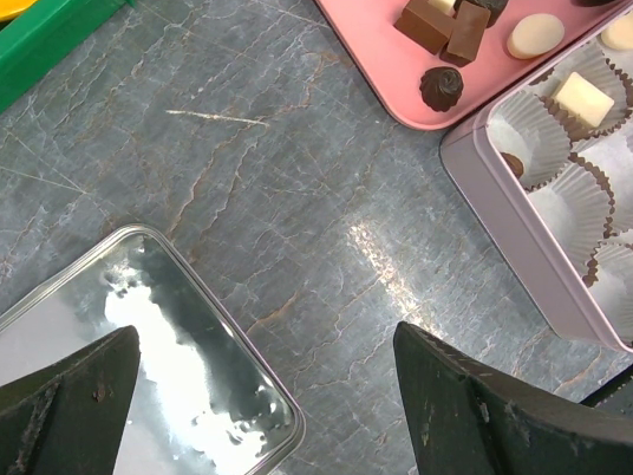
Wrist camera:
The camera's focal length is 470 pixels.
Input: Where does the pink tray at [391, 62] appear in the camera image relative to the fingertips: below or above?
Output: above
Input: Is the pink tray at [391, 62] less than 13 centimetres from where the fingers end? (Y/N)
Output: N
